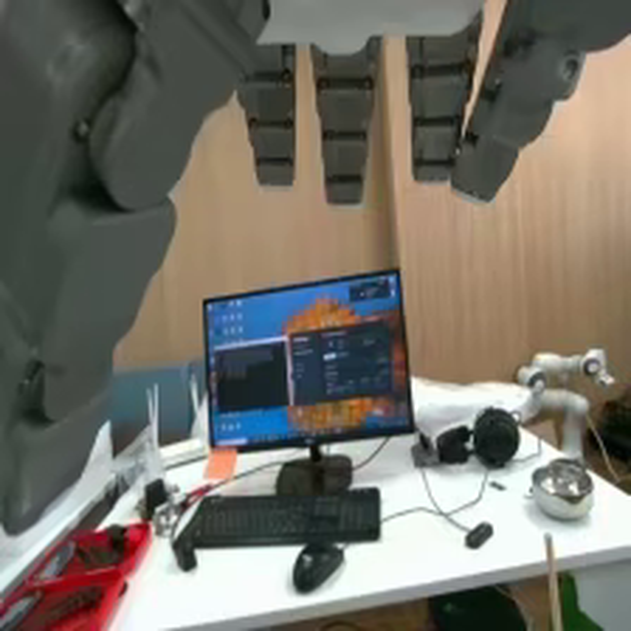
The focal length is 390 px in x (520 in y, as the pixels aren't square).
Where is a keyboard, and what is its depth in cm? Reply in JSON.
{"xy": [350, 516], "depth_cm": 83.2}
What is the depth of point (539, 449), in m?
1.019
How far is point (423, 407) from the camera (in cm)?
108.0
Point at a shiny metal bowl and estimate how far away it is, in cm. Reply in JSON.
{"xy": [564, 488], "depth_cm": 75.9}
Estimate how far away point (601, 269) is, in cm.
268.6
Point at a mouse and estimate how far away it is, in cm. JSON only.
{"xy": [316, 564], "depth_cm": 68.1}
